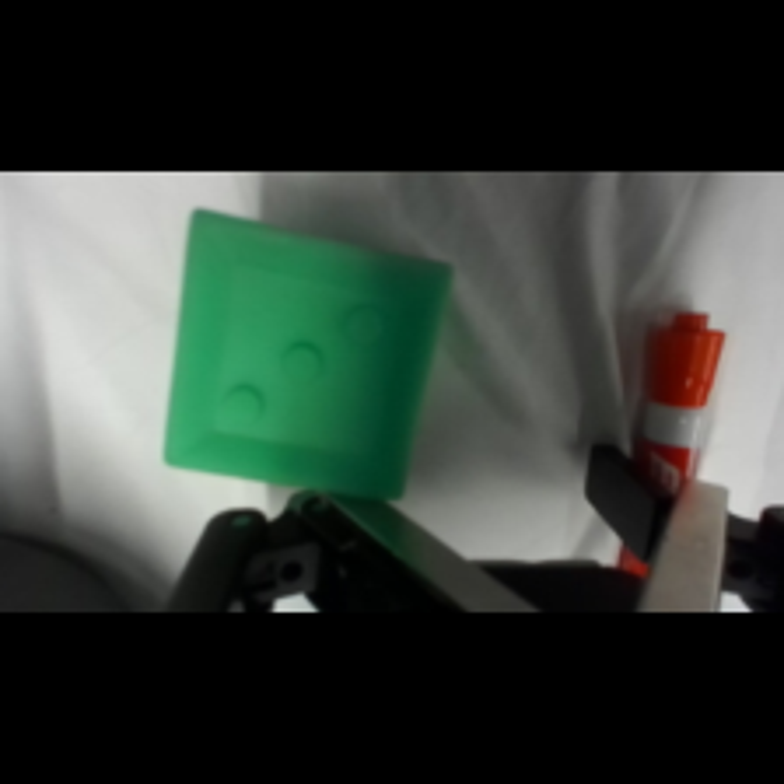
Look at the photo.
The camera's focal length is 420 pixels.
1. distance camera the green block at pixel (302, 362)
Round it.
Around 10 cm.
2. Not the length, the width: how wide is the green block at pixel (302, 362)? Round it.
6 cm, roughly.
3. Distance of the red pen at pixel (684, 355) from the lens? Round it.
Estimated at 14 cm.
